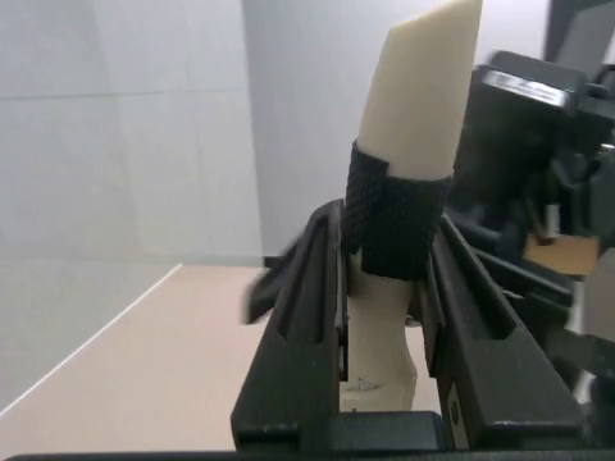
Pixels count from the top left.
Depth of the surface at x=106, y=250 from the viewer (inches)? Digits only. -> 33.3
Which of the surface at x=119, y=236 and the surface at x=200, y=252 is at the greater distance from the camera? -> surface at x=200, y=252
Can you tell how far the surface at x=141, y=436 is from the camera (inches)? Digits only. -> 22.3
